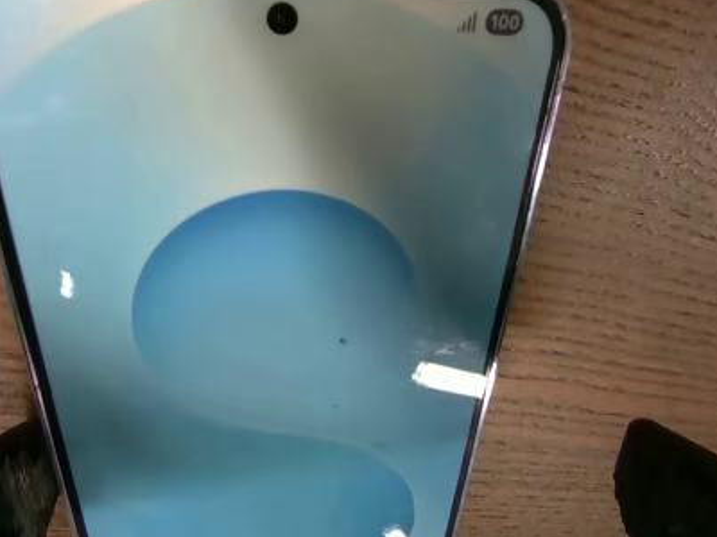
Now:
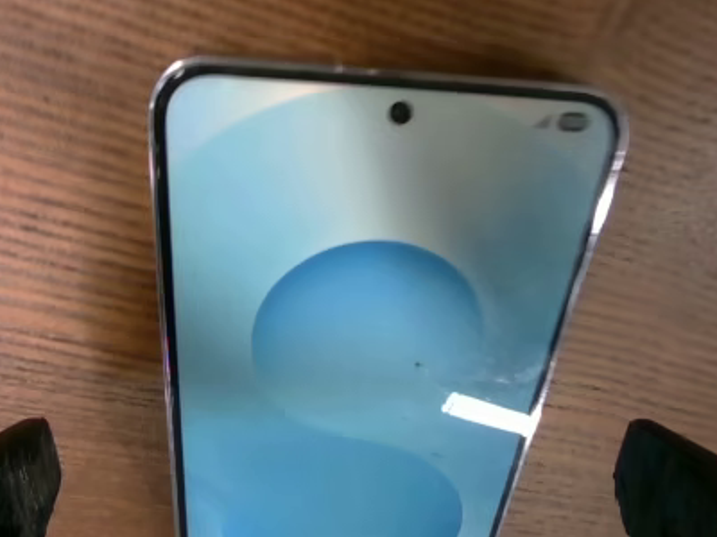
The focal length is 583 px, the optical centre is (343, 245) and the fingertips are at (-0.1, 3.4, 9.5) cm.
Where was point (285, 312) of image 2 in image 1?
[170, 284]
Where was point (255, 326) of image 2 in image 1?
[134, 304]
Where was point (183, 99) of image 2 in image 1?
out of view
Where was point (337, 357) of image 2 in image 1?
[244, 337]
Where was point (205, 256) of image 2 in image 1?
[55, 221]
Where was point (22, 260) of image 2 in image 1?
out of view
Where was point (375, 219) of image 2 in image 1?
[271, 162]
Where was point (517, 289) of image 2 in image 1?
[455, 242]
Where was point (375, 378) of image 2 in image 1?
[293, 361]
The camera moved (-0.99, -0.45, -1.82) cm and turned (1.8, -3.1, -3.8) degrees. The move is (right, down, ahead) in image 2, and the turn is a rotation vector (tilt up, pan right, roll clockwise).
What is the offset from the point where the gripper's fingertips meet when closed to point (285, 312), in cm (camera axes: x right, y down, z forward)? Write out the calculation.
Match in image 1: (170, 284)
Lens distortion: small
Corrected for the turn = (170, 284) rotated by (-1.8, 3.1, 3.8) degrees = (201, 291)
Disparity in x = 201 - 285 = -84 px
Pixels from centre = 201 - 343 = -142 px
Depth = (focal length · move right - pixels from centre · move ahead) / disparity = (583 · (-0.99) - (-142) · (-1.82)) / (-84) = (-577.17 - 258.44) / (-84) = -835.61 / (-84) = 9.9 cm
Right of the camera = (x - centre x) · depth / focal length = (285 - 343) · 9.9 / 583 = -1.0 cm
Down from the camera = (y - centre y) · depth / focal length = (312 - 245) · 9.9 / 583 = 1.1 cm
Offset = (right, down, depth) - fingertips = (-1.0, 1.1, 9.9) - (-0.1, 3.4, 9.5) = (-0.9, -2.3, 0.4) cm
Between the fingers? no
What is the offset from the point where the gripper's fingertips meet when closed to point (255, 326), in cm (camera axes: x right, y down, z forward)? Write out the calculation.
Match in image 1: (134, 304)
Lens distortion: small
Corrected for the turn = (134, 304) rotated by (-1.8, 3.1, 3.8) degrees = (164, 309)
Disparity in x = 164 - 255 = -91 px
Pixels from centre = 164 - 343 = -179 px
Depth = (focal length · move right - pixels from centre · move ahead) / disparity = (583 · (-0.99) - (-179) · (-1.82)) / (-91) = (-577.17 - 325.78) / (-91) = -902.95 / (-91) = 9.9 cm
Right of the camera = (x - centre x) · depth / focal length = (255 - 343) · 9.9 / 583 = -1.5 cm
Down from the camera = (y - centre y) · depth / focal length = (326 - 245) · 9.9 / 583 = 1.4 cm
Offset = (right, down, depth) - fingertips = (-1.5, 1.4, 9.9) - (-0.1, 3.4, 9.5) = (-1.4, -2.0, 0.4) cm
Between the fingers? maybe
